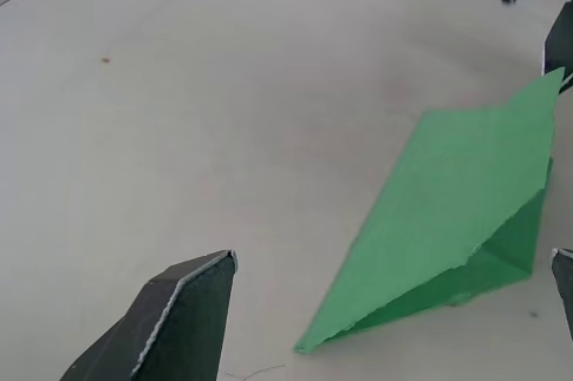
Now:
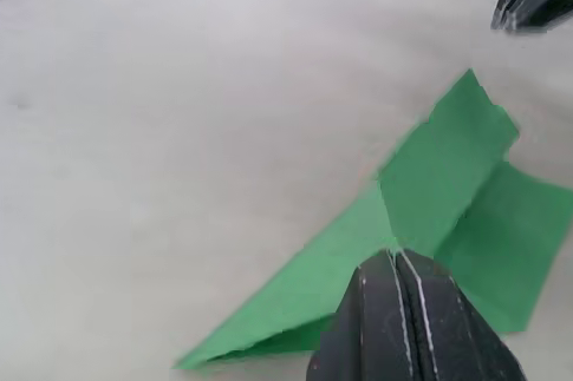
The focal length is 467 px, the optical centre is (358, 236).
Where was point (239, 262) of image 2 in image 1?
[279, 213]
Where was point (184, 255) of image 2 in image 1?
[237, 204]
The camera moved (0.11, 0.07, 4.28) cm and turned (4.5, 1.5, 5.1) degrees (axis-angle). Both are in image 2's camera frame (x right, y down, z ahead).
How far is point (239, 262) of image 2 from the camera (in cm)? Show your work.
Match in image 1: (279, 213)
Lens distortion: small
Corrected for the turn = (279, 213) rotated by (-4.5, -1.5, -5.1) degrees = (266, 257)
Disparity in x = 266 - 239 = 27 px
Pixels from centre = 266 - 358 = -92 px
Depth = (focal length * move right - pixels from centre * move ahead) / disparity = (467 * 0.11 - (-92) * 4.28) / 27 = (51.37 - (-393.76)) / 27 = 445.13 / 27 = 16.5 cm
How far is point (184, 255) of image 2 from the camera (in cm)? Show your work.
Match in image 1: (237, 204)
Lens distortion: small
Corrected for the turn = (237, 204) rotated by (-4.5, -1.5, -5.1) degrees = (223, 252)
Disparity in x = 223 - 184 = 39 px
Pixels from centre = 223 - 358 = -135 px
Depth = (focal length * move right - pixels from centre * move ahead) / disparity = (467 * 0.11 - (-135) * 4.28) / 39 = (51.37 - (-577.8)) / 39 = 629.17 / 39 = 16.1 cm
